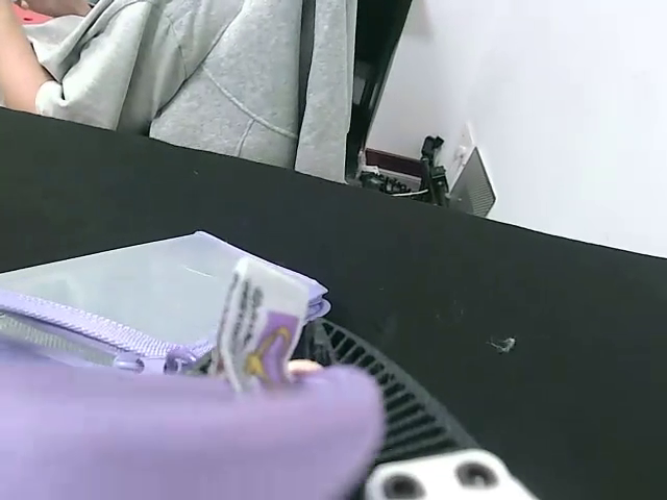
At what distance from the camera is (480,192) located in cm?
145.9

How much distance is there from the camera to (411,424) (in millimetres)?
89

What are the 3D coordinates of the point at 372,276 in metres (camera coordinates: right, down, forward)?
(0.026, 0.023, 0.419)

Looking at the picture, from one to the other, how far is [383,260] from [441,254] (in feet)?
0.21

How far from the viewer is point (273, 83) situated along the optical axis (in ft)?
1.81

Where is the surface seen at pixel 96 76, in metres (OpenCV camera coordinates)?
(-0.256, -0.180, 0.488)

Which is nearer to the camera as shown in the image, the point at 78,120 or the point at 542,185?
the point at 78,120

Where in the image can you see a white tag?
(255, 324)

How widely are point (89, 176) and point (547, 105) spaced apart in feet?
3.55

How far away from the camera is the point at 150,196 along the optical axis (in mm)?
433

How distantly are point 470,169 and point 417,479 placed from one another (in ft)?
5.21

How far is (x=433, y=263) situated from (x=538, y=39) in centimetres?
110.8

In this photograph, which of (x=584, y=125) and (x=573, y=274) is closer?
(x=573, y=274)

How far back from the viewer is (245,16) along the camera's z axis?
0.52 metres

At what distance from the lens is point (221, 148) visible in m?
0.58

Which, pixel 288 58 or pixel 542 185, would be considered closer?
pixel 288 58

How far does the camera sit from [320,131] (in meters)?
0.58

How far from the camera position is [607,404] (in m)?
0.37
